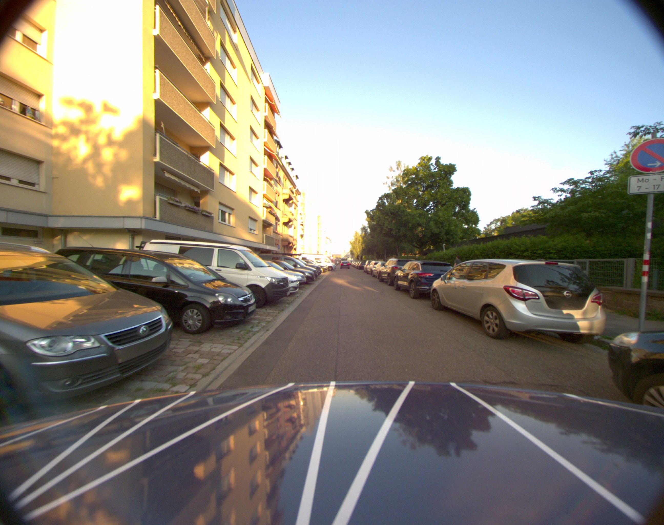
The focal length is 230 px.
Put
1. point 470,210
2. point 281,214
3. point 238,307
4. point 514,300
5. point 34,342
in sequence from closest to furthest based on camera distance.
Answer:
point 34,342, point 514,300, point 238,307, point 470,210, point 281,214

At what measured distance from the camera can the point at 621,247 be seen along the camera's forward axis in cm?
950

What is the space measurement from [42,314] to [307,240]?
43.4 m

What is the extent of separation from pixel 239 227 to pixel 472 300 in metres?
18.1

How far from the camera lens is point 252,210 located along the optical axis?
21.9 meters

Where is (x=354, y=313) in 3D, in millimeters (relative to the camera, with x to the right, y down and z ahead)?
(669, 1521, 7387)

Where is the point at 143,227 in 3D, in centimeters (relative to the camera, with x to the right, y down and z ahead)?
(-752, -149, 924)

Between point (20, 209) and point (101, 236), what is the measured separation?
2542 mm

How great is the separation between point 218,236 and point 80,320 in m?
13.1

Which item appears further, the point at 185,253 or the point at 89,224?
the point at 89,224

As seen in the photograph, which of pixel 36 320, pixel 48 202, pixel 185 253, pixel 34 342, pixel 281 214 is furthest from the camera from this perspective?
pixel 281 214

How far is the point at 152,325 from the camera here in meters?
3.29

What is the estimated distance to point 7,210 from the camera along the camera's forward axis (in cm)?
874

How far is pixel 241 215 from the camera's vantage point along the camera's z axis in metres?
19.5

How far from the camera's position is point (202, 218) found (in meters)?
13.6

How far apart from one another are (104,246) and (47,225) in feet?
6.16

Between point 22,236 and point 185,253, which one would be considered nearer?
point 185,253

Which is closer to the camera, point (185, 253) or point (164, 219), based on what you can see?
point (185, 253)

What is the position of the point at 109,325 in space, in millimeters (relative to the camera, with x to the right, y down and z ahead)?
(-2774, 749, 2891)

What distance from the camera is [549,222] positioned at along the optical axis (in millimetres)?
12144

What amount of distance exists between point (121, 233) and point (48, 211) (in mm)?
3111

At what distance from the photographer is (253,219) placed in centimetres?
2262

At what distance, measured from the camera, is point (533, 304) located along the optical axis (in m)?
4.05
